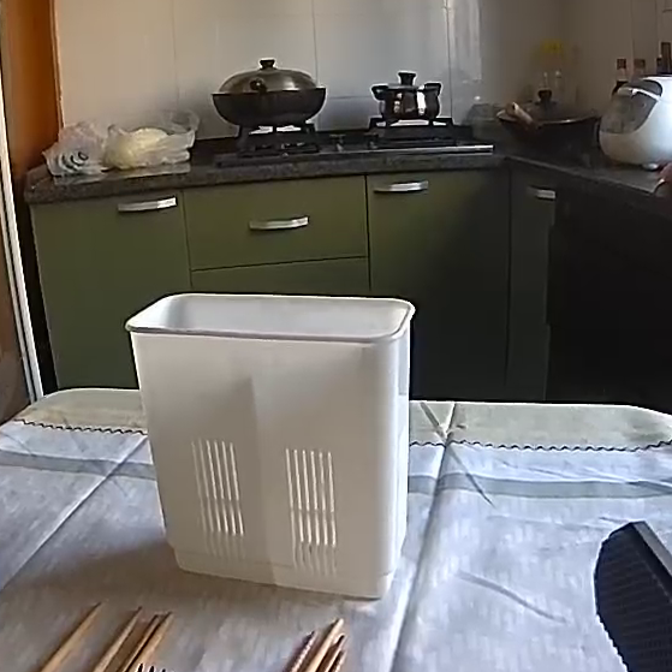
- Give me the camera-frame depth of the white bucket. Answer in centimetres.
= 37
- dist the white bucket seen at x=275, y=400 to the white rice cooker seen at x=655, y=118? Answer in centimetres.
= 146
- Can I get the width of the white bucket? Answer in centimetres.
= 14
